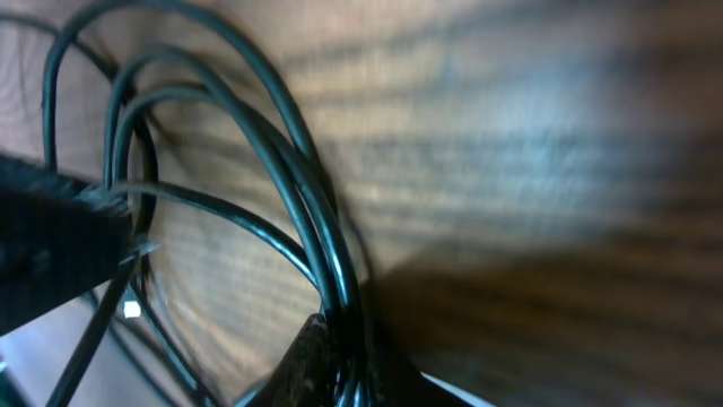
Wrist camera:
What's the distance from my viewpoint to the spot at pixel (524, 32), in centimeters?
5.8 cm
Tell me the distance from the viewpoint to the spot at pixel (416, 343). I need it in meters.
0.089 m
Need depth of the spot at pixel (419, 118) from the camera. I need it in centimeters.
7.2 cm
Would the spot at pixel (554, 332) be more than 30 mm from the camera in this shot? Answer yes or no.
yes
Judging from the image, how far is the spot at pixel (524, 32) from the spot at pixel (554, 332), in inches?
2.1 in
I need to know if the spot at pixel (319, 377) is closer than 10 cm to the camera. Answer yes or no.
yes
